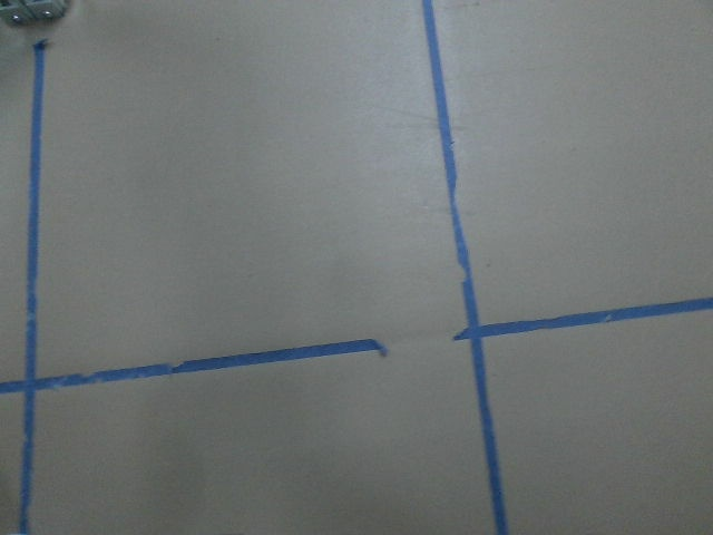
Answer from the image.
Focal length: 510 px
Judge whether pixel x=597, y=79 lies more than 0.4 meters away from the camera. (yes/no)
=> Yes
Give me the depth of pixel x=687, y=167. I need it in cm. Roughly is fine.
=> ~47 centimeters
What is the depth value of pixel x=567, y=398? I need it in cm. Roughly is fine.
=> ~43 centimeters
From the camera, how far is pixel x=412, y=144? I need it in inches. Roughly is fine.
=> ~19 inches
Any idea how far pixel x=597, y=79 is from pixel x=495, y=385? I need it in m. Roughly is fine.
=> ~0.31 meters
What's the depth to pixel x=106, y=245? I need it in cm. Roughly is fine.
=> ~48 centimeters
